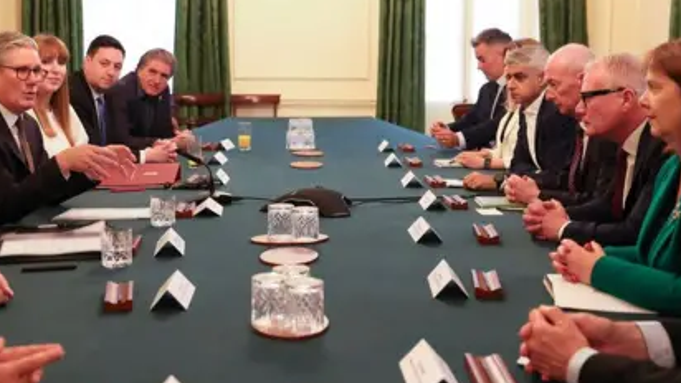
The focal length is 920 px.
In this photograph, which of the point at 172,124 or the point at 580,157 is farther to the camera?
the point at 172,124

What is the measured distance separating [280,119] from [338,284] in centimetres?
518

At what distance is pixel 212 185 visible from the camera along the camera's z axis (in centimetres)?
323

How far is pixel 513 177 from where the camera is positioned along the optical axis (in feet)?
10.9

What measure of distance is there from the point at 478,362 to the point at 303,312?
36 centimetres

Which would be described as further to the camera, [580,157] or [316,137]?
[316,137]

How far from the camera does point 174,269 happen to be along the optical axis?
7.15 feet

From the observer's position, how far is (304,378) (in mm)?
1451

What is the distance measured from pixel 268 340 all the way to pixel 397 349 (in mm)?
231

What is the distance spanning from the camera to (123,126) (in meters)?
5.57

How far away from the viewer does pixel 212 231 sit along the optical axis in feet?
8.73

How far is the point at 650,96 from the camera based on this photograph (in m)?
2.11

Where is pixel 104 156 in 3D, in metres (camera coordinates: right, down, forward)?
(-0.77, -0.12, 2.96)

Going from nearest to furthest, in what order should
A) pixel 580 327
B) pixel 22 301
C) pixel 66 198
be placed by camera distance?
pixel 580 327, pixel 22 301, pixel 66 198

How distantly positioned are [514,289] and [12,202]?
5.57 ft

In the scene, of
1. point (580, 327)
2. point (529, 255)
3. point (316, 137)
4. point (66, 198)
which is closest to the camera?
point (580, 327)

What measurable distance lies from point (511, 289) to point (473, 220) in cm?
88

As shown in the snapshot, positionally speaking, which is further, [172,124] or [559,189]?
[172,124]

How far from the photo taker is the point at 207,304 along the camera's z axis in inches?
74.1

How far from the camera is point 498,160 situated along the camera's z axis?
4.31 metres

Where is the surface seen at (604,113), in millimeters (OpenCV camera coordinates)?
(792, -236, 2816)

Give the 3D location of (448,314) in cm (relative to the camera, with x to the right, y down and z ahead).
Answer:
(21, 24, 183)

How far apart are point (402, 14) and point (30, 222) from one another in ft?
18.6
